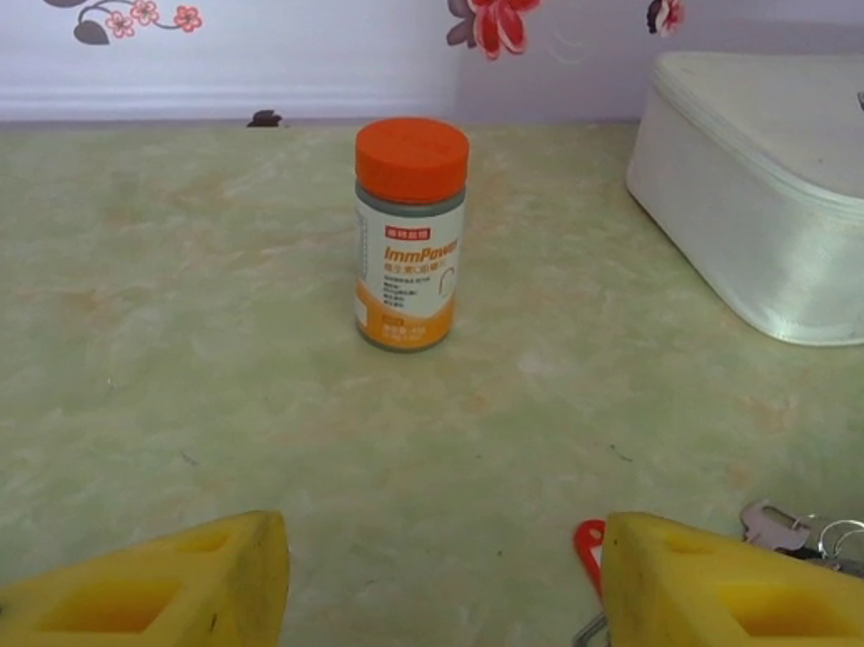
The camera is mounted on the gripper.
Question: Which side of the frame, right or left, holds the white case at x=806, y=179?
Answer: right

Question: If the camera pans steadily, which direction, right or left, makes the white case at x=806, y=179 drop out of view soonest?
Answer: left

